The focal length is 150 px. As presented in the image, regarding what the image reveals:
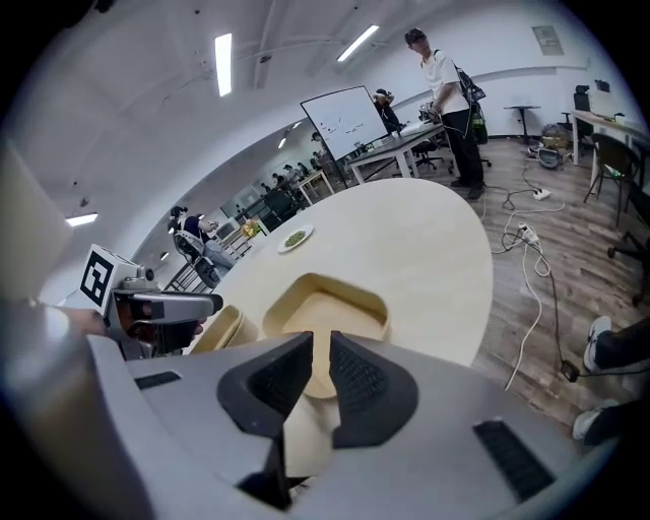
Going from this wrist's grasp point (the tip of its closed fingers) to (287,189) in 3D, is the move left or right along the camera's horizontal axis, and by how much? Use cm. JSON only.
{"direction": "left", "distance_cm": 95.9}

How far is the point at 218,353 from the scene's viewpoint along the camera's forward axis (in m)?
0.057

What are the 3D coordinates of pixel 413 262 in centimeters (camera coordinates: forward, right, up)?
(20.5, 12.9, -0.5)

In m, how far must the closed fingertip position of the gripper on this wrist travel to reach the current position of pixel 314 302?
0.141

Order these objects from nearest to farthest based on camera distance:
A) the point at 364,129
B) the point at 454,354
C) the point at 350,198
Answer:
1. the point at 454,354
2. the point at 350,198
3. the point at 364,129

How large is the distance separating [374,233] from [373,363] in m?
0.285

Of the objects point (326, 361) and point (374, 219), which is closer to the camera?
point (326, 361)

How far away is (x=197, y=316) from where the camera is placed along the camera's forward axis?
0.485ft

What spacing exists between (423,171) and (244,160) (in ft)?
14.391

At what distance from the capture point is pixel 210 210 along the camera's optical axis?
3581 millimetres

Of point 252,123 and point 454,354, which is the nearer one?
point 454,354

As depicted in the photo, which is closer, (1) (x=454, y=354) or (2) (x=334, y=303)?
(1) (x=454, y=354)

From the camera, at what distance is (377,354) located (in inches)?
2.88

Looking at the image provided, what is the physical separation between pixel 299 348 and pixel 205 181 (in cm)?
467.8

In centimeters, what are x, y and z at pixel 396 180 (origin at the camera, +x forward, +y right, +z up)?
(50.0, 26.3, 29.2)

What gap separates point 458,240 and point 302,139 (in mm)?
5374

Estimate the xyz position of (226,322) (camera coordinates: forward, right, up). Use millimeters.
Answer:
(302, -225, -145)

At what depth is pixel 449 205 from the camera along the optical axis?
24.7 centimetres

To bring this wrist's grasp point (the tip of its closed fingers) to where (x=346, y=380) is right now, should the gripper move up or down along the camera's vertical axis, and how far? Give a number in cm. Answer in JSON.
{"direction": "down", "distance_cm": 2.5}

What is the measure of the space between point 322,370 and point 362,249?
0.719 ft

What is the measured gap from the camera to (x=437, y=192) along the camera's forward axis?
0.304m

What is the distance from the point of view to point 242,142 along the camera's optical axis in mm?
2797

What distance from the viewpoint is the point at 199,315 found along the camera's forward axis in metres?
0.150

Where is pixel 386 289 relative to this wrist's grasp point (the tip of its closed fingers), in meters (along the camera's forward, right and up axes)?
(0.091, 0.090, 0.011)

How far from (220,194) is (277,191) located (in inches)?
73.36

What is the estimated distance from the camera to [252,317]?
0.324 meters

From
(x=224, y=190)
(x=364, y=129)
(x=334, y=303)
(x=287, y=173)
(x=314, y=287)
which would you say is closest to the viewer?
(x=334, y=303)
